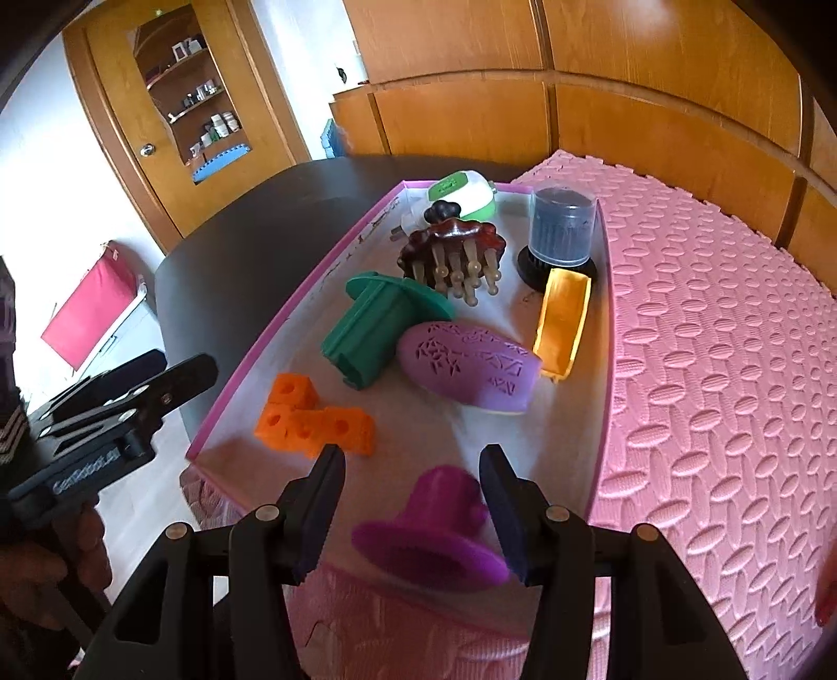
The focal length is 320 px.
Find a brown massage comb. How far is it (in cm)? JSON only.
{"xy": [455, 251], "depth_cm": 16.2}
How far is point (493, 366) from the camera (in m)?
0.14
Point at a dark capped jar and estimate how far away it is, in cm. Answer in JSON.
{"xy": [562, 225], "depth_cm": 16.1}
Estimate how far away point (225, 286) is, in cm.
38.1
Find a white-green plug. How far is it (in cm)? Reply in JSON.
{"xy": [466, 191], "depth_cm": 20.5}
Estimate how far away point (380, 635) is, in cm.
10.3
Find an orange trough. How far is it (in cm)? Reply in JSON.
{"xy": [562, 314], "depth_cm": 15.6}
